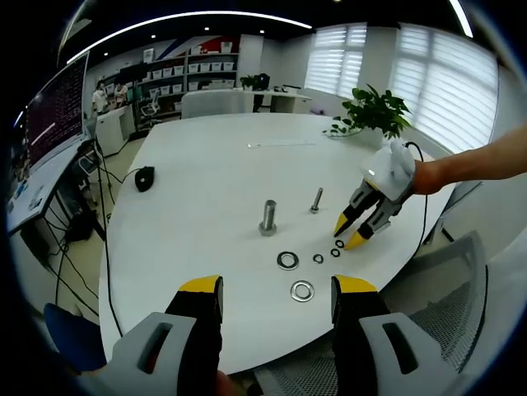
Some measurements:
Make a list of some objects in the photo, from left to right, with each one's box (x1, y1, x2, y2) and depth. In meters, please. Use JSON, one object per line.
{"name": "black computer mouse", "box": [135, 167, 155, 192], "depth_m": 0.363}
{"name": "white storage bin", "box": [200, 63, 211, 72], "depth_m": 2.895}
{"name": "large silver bolt", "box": [259, 200, 277, 237], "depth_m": 0.310}
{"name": "green potted plant", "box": [329, 84, 411, 139], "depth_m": 0.741}

